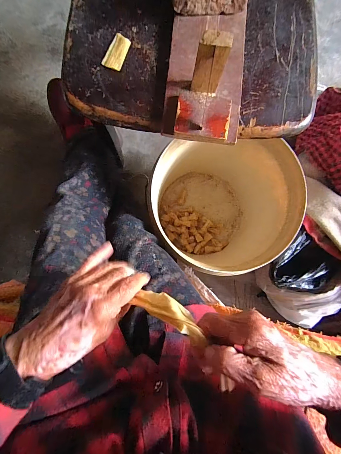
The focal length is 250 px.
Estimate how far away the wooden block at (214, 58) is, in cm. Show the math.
Endpoints: (218, 30), (204, 92)
Actual span ≈ 8.7 cm
Apparent span = √((218 - 204)² + (92 - 30)²) = 64 px
Distance = focal length · actual span / apparent span = 250 · 8.7 / 64 = 34.0 cm
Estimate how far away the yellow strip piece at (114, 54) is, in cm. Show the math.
Endpoints: (125, 37), (109, 68)
Actual span ≈ 5.8 cm
Apparent span = √((125 - 109)² + (68 - 37)²) = 35 px
Distance = focal length · actual span / apparent span = 250 · 5.8 / 35 = 41.4 cm
